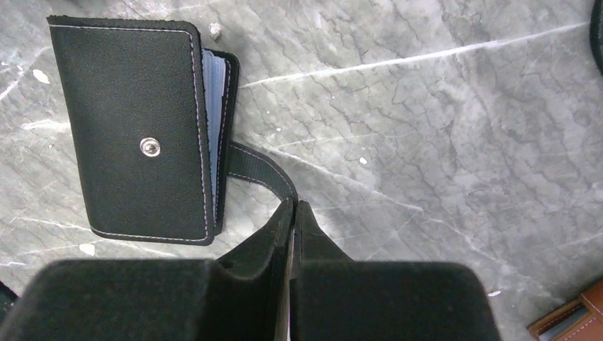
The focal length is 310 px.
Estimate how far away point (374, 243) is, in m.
0.187
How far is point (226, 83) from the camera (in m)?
0.145
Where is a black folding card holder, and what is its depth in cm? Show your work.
Pixel: (158, 154)
Edges: (155, 21), (199, 244)
Size in pixels = sqrt((199 - 155)^2 + (244 - 21)^2) = 227 px
Physical size ≈ 10.4 cm
Depth = focal length * physical size / size in pixels = 310 * 10.4 / 227 = 14.2 cm
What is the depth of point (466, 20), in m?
0.140
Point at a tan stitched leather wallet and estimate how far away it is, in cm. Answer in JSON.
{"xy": [572, 323], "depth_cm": 18.6}
